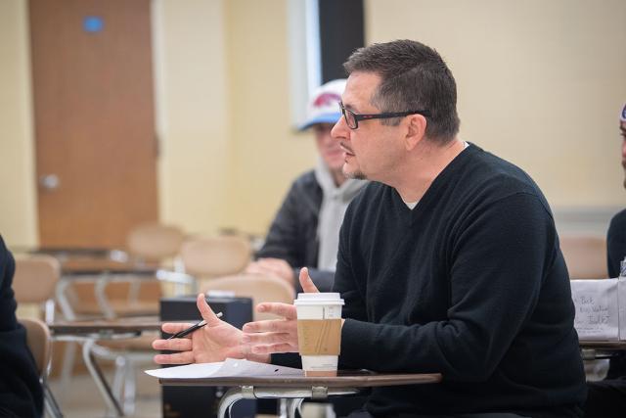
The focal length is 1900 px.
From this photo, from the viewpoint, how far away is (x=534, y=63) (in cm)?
1084

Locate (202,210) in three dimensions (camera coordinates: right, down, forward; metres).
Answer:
(-0.91, 0.02, 15.73)

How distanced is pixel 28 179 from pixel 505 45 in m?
4.10

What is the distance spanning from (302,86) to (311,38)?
0.41 m

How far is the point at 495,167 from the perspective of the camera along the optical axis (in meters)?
4.25

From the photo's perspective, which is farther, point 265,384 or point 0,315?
point 0,315

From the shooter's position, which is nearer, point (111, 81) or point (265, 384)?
point (265, 384)

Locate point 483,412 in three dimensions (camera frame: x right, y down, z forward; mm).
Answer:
(362, 432, 4035)

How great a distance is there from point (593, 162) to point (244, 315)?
15.5ft

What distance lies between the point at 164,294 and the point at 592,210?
5.52 metres

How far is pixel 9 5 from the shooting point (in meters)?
13.3

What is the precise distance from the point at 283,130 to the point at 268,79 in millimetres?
458

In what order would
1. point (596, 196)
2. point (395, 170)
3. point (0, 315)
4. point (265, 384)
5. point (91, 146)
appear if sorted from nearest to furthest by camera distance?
point (265, 384) → point (395, 170) → point (0, 315) → point (596, 196) → point (91, 146)

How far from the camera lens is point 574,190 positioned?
10.6 m

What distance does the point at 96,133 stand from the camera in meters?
14.7

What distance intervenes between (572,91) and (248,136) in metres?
5.87

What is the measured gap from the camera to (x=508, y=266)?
392 centimetres

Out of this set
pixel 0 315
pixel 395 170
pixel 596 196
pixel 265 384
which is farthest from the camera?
pixel 596 196

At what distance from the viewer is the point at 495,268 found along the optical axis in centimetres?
392

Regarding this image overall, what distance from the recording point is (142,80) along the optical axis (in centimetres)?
1505

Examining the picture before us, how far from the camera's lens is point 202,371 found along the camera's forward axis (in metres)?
3.98

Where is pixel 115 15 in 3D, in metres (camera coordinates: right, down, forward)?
(-1.53, -1.50, 14.76)

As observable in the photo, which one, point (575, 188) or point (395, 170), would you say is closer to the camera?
point (395, 170)
